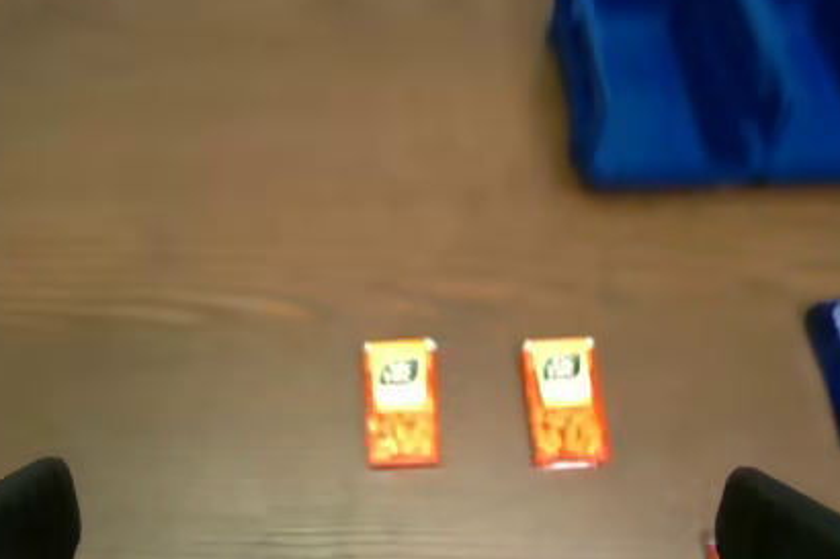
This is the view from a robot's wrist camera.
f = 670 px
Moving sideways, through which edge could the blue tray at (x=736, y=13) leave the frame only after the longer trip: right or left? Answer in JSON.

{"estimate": "left"}

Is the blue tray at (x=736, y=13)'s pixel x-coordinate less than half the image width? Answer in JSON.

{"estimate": "no"}

